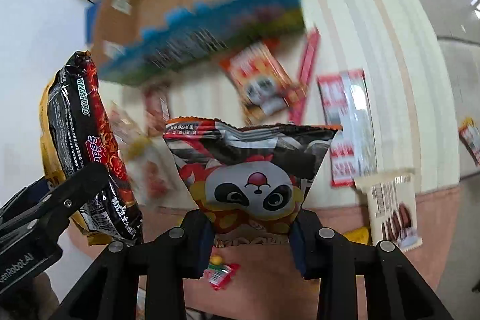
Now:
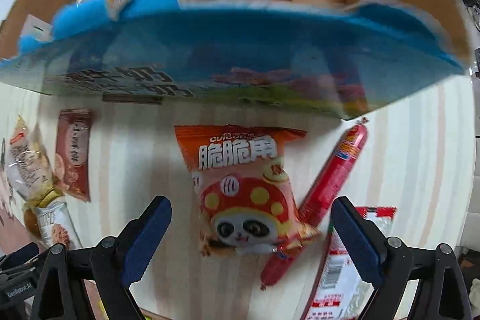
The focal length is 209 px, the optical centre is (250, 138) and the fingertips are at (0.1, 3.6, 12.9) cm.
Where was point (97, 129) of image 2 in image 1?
[173, 88]
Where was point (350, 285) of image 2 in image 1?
[354, 132]
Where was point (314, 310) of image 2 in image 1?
[335, 161]
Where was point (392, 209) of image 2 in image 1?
[360, 69]
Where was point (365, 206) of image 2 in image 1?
[339, 73]
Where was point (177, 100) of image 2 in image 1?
[218, 52]
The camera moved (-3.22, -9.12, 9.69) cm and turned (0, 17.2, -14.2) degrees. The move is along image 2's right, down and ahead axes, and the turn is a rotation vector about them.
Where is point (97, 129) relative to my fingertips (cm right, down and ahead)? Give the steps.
Match in image 1: (173, 88)
Lens distortion: too large to triangulate
Depth: about 14.8 cm
Right of the camera: about -13.6 cm
Down from the camera: about -0.9 cm
Offset = (right, down, depth) - fingertips = (-13.6, -0.9, 14.8) - (0.1, 3.6, 12.9) = (-13.7, -4.5, 1.9) cm
Would the fingertips close on that exact spot? no
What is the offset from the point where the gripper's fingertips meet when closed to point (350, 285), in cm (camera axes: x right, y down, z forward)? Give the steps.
Match in image 1: (354, 132)
Lens distortion: too large to triangulate
Depth: about 13.7 cm
Right of the camera: about 9.1 cm
Down from the camera: about 13.3 cm
Offset = (right, down, depth) - fingertips = (9.1, 13.3, 13.7) - (0.1, 3.6, 12.9) = (9.0, 9.7, 0.8) cm
Would the fingertips close on that exact spot? no
